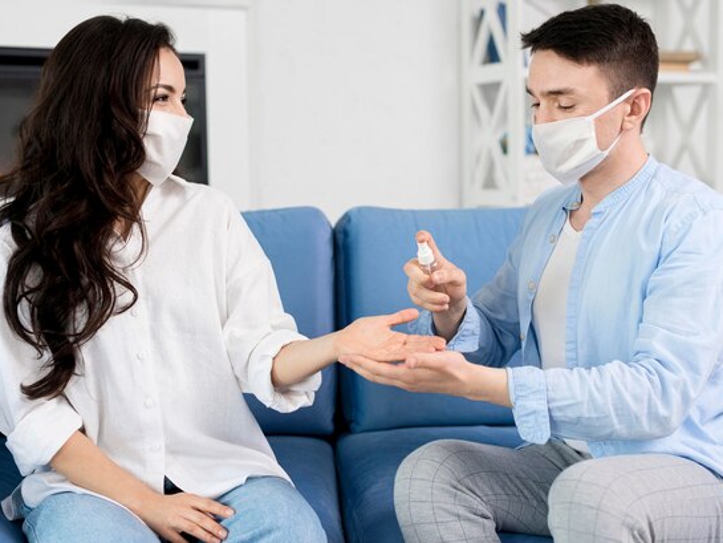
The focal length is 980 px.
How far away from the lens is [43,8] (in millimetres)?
2970

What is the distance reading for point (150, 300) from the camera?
4.81ft

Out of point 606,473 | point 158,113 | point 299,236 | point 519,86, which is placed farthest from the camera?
point 519,86

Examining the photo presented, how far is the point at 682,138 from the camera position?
11.4ft

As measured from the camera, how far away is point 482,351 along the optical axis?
64.4 inches

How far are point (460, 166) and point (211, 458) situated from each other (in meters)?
2.15

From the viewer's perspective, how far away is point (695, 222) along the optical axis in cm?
135

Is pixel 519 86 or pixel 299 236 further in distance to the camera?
pixel 519 86

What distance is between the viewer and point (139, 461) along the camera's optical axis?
142 centimetres

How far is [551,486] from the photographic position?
4.52ft

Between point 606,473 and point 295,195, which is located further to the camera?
point 295,195

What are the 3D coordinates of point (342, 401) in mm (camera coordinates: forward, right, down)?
(1965, -37, 260)

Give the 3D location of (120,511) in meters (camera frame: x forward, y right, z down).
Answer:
(1.31, -0.32, 0.32)

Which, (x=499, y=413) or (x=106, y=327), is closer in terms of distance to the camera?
(x=106, y=327)

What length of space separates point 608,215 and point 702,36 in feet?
7.67

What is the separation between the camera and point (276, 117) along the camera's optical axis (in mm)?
3248

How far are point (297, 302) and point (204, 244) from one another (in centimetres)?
42

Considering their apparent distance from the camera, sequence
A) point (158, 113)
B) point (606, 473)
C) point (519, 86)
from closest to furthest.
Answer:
point (606, 473)
point (158, 113)
point (519, 86)

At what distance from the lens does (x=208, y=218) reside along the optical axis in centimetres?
153

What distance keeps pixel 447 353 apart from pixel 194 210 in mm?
487

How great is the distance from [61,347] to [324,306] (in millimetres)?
633

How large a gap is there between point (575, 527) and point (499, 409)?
707 mm

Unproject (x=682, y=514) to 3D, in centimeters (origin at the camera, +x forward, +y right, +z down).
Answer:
(125, 40, 31)
